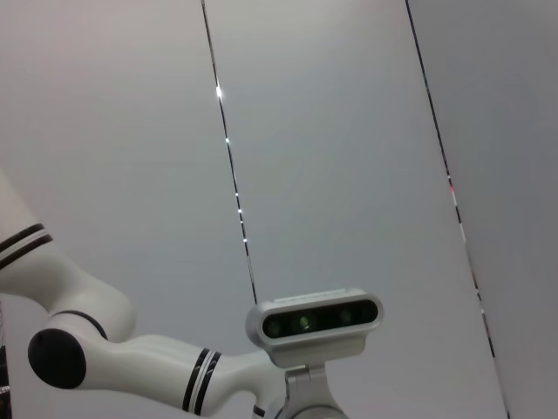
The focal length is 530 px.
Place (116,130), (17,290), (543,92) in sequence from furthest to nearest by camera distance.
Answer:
1. (116,130)
2. (543,92)
3. (17,290)

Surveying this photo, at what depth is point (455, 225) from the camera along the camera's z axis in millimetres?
974

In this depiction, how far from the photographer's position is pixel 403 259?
951 millimetres

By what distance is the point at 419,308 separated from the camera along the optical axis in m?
0.939

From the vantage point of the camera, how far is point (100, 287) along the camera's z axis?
1.830ft

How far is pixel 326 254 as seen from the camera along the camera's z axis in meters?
0.932

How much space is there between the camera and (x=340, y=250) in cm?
93.7

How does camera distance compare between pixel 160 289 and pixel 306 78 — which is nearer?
pixel 160 289

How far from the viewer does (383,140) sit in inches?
38.69

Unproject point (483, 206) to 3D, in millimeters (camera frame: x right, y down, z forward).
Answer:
(337, -8, 901)

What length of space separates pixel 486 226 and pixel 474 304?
150mm

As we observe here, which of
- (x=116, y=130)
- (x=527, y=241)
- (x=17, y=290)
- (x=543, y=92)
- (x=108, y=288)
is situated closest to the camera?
(x=17, y=290)

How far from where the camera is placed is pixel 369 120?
98.5cm

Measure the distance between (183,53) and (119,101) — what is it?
0.142 m

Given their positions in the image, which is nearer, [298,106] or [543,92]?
[543,92]

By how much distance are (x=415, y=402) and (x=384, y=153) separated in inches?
17.41

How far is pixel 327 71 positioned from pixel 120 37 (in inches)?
14.71

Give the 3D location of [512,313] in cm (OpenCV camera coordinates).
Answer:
(37.4, 16.9, 87.6)

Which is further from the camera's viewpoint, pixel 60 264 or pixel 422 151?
pixel 422 151

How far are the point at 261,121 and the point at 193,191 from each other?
176 millimetres

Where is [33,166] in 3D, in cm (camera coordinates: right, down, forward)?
(-41.2, -7.3, 87.3)

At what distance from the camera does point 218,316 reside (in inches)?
34.73

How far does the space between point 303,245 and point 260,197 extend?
0.114 m
